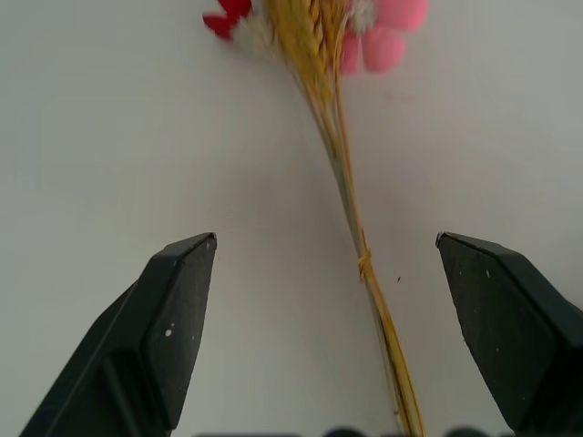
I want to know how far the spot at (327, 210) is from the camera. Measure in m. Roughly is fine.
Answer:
The spot at (327, 210) sits about 0.16 m away.
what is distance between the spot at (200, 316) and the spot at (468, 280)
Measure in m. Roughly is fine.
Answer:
Looks like 0.07 m.
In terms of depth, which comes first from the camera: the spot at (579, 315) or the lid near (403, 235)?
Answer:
I can't see the lid here.
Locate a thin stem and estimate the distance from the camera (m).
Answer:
(342, 177), 0.16 m
